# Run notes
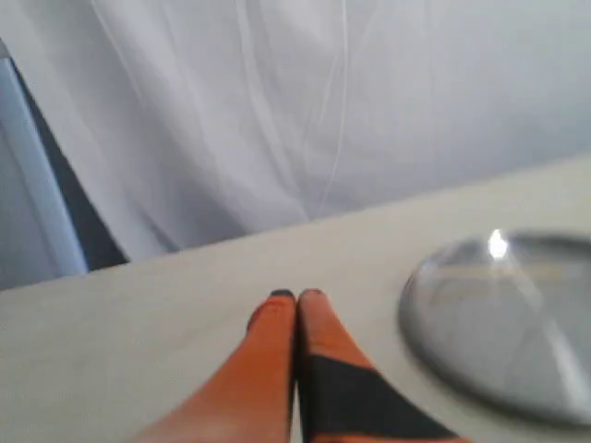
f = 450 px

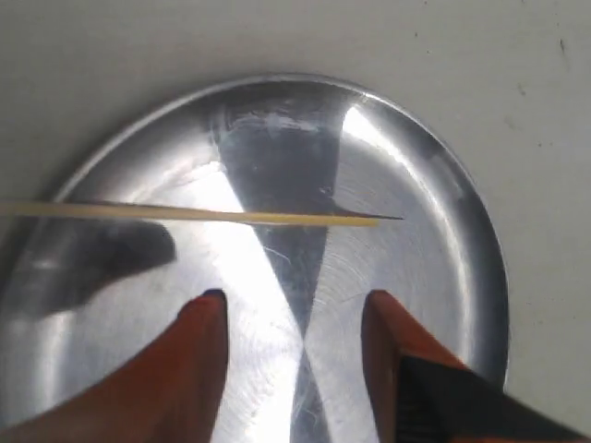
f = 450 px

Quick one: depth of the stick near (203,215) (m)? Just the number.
0.191
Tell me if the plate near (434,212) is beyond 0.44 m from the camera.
No
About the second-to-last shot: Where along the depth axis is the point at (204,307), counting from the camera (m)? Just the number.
0.531
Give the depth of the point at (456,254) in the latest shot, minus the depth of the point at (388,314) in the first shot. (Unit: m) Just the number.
-0.208
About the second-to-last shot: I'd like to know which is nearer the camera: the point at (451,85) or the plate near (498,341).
plate near (498,341)
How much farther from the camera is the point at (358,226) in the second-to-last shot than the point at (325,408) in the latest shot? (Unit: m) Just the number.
0.444
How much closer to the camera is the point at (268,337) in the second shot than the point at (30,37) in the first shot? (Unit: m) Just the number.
0.498
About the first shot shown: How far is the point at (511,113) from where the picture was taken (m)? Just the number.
0.820
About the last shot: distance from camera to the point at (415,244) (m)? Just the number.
0.245
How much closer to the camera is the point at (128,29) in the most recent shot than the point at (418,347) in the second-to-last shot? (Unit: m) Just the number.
0.228
